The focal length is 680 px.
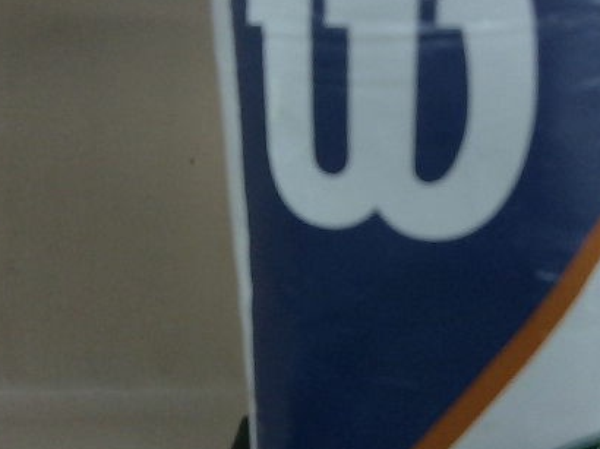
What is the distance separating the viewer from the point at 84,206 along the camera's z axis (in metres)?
0.205

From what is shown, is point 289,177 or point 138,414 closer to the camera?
point 289,177

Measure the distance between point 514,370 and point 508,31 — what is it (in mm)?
43

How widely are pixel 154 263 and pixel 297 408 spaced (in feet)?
0.404

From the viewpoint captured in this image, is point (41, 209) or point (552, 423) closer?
point (552, 423)

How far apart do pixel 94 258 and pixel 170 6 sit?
0.078 m

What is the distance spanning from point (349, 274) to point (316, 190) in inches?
0.44

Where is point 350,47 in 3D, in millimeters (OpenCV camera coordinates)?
(6, -20, 75)

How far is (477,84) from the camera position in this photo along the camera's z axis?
0.074m

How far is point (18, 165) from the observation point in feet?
0.658

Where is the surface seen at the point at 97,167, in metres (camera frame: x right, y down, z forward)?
(-0.059, -0.017, 0.204)

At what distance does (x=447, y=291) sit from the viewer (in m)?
0.082

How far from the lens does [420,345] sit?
3.38 inches

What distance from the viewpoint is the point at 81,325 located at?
0.211 metres

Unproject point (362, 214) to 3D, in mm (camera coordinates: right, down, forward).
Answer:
(8, -1, 81)

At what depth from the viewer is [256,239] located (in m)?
0.093

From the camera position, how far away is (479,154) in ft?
0.250

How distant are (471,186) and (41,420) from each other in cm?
17.9

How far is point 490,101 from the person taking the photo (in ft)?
0.243

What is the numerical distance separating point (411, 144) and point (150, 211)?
143 mm
